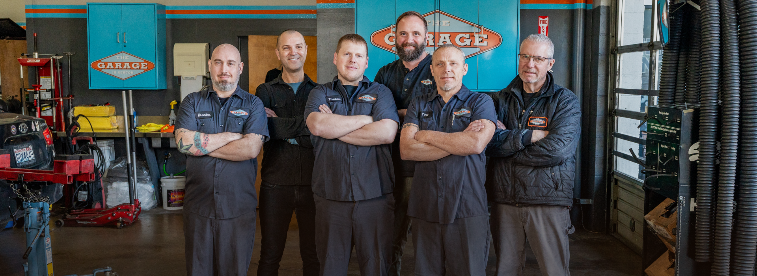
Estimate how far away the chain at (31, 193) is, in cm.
282.6
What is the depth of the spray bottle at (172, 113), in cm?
595.3
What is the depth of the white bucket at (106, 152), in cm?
596.5
